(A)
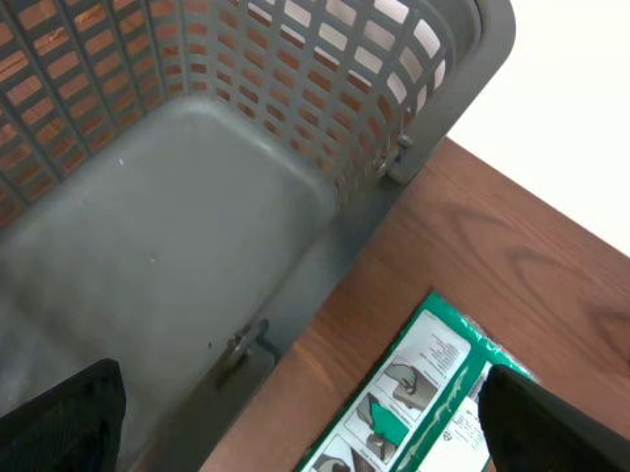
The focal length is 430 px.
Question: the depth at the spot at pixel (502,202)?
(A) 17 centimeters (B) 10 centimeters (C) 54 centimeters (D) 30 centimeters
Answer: (C) 54 centimeters

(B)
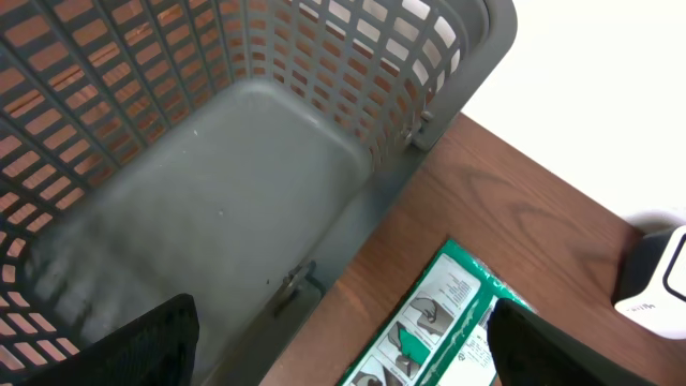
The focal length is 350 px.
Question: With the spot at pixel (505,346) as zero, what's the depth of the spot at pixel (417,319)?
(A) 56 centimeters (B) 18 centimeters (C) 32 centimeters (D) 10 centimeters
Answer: (C) 32 centimeters

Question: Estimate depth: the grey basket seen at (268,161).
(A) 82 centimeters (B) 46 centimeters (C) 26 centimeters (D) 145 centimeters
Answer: (B) 46 centimeters

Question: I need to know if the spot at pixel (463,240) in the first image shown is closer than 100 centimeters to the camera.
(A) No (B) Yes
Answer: (B) Yes

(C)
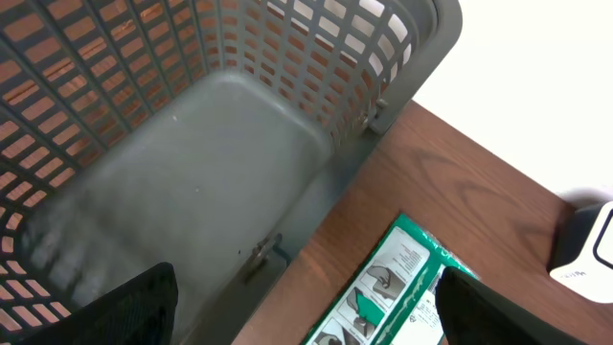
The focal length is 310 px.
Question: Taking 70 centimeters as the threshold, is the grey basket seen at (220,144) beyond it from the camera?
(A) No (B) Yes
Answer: (A) No

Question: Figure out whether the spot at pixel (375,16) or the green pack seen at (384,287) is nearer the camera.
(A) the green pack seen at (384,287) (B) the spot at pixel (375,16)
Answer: (B) the spot at pixel (375,16)

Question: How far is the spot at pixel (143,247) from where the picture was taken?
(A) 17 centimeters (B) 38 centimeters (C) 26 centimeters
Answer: (B) 38 centimeters

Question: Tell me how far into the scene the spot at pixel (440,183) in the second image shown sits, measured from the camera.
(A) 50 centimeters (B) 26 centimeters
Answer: (A) 50 centimeters

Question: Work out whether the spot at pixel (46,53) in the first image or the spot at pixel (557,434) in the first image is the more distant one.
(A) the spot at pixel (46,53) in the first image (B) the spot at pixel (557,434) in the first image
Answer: (A) the spot at pixel (46,53) in the first image

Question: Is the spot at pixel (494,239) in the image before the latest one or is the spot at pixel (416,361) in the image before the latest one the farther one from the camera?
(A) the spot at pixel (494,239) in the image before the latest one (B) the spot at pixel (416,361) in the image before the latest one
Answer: (A) the spot at pixel (494,239) in the image before the latest one

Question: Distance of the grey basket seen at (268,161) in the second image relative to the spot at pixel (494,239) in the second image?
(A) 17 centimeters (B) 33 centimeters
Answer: (B) 33 centimeters

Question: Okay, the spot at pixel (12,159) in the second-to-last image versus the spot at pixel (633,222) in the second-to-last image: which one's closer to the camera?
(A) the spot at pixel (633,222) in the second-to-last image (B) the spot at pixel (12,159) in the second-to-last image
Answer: (B) the spot at pixel (12,159) in the second-to-last image

